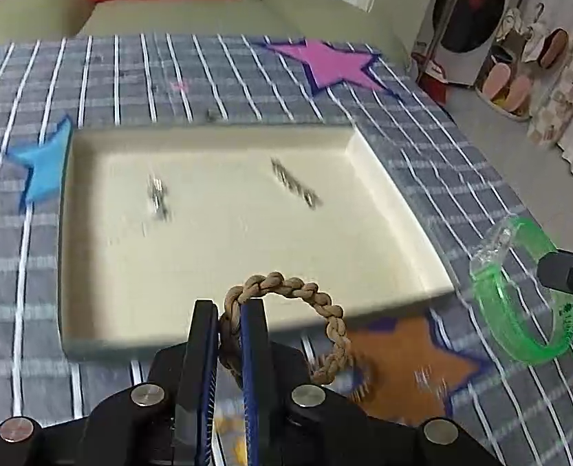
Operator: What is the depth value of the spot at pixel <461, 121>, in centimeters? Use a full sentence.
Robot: The distance from the camera to the spot at pixel <461, 121> is 188.7 cm.
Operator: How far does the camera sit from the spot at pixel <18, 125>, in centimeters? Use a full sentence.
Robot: The camera is separated from the spot at pixel <18, 125> by 36.2 cm.
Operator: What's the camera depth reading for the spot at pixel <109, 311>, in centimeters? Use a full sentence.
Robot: Looking through the camera, the spot at pixel <109, 311> is about 26.6 cm away.
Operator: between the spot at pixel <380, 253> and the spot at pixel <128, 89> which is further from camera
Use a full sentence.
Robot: Of the spot at pixel <380, 253> and the spot at pixel <128, 89>, the camera is farther from the spot at pixel <128, 89>.
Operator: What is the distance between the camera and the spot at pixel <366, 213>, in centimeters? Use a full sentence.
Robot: The camera's distance to the spot at pixel <366, 213> comes out to 39.8 cm.
